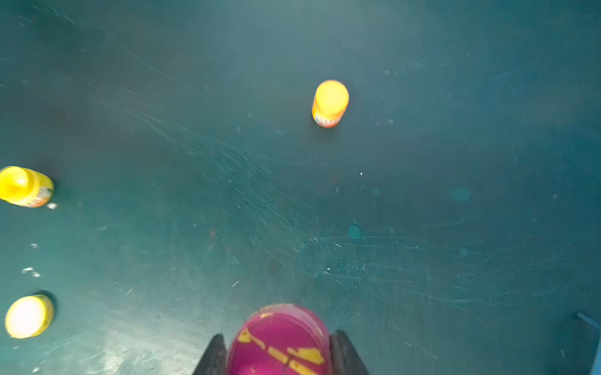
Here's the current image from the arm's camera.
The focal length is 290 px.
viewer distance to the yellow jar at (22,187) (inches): 10.0
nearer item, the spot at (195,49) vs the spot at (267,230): spot at (267,230)
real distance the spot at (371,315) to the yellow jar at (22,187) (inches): 13.8
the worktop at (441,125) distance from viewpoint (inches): 13.5
